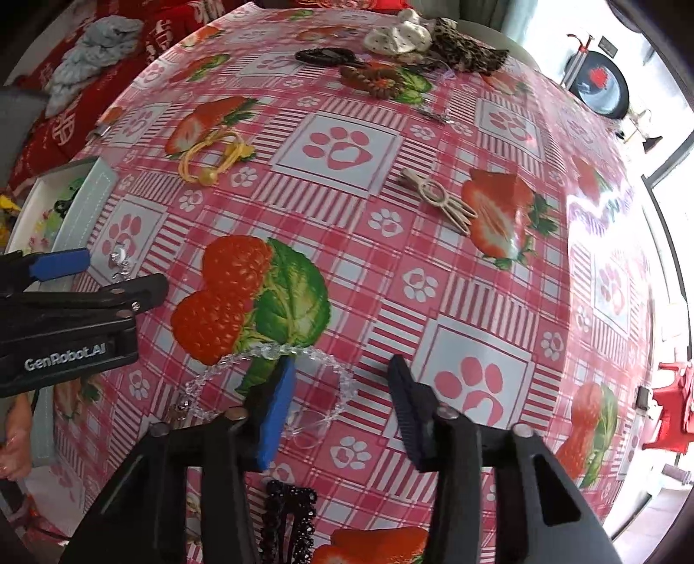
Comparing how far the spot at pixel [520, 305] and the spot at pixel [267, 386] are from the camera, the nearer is the spot at pixel [267, 386].
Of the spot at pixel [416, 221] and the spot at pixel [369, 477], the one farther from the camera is the spot at pixel [416, 221].
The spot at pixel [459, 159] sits 16.2 cm from the camera.
